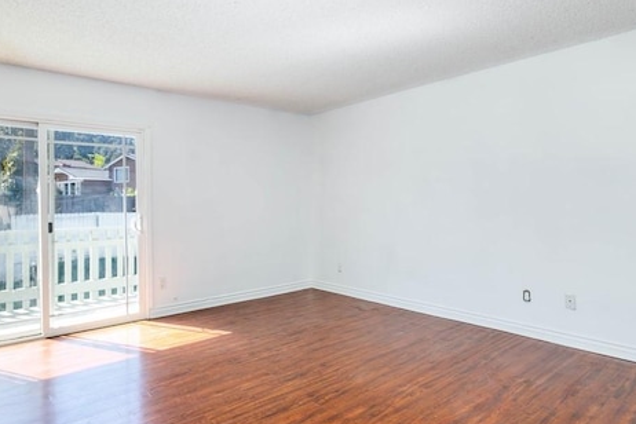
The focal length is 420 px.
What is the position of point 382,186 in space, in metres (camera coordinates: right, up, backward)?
(0.77, 0.32, -5.03)

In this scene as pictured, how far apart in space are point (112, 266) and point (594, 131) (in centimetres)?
462

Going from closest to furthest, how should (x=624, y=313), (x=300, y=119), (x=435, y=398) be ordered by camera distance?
(x=435, y=398)
(x=624, y=313)
(x=300, y=119)

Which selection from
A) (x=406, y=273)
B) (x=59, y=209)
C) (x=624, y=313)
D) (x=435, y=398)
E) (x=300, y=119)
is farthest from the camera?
(x=300, y=119)

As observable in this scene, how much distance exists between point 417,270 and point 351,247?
1051 mm

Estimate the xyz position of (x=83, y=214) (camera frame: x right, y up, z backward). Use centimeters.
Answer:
(-232, -1, -418)

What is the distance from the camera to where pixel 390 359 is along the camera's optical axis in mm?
3318

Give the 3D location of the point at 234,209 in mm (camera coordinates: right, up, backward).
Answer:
(-1028, 37, -5197)

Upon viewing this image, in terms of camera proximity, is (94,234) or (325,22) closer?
(325,22)

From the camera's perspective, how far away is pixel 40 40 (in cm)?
304

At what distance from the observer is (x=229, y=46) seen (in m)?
3.21

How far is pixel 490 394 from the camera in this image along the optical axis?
272 cm

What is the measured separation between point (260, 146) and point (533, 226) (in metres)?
3.32

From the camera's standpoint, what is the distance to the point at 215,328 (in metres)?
4.17

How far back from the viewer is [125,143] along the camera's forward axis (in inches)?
174

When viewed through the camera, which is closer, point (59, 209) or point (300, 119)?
point (59, 209)

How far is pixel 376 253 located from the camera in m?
5.13

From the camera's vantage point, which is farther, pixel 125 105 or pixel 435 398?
pixel 125 105

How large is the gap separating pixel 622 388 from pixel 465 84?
281 centimetres

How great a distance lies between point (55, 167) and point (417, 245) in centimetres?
374

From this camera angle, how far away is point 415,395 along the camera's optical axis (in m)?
2.73

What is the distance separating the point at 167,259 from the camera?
15.3 feet

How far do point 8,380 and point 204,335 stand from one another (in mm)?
1444
